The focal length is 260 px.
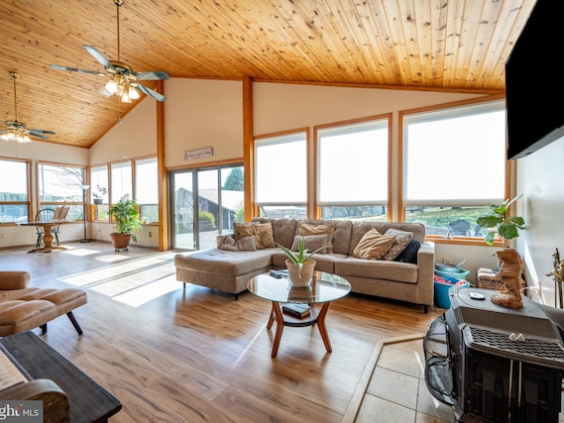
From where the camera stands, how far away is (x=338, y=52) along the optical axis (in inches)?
130

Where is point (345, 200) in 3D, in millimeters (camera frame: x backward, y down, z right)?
(-4240, -182, 1053)

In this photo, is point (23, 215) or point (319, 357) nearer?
point (319, 357)

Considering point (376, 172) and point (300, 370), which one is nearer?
point (300, 370)

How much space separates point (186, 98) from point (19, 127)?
3.17 meters

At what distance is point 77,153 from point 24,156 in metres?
1.25

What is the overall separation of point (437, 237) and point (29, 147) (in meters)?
9.88

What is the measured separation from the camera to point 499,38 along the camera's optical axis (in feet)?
7.41

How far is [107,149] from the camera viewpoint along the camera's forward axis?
781 centimetres

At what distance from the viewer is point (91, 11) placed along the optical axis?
12.6 feet

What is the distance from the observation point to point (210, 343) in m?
2.17

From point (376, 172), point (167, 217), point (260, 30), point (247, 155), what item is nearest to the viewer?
point (260, 30)

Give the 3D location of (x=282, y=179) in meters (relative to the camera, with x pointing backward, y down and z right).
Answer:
(-4.84, -0.59, 0.03)

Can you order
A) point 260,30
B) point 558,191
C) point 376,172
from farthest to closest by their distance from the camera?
1. point 376,172
2. point 260,30
3. point 558,191

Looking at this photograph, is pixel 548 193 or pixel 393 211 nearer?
pixel 548 193

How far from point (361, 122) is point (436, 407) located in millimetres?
3648

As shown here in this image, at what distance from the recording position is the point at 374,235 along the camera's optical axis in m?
3.36

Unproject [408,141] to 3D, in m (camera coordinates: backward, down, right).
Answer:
(-3.73, -1.03, 1.86)

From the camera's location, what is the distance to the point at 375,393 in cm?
157

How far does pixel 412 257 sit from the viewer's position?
2912 mm

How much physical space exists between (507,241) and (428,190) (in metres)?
1.07

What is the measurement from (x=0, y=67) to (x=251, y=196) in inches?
206

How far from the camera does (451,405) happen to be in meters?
1.23
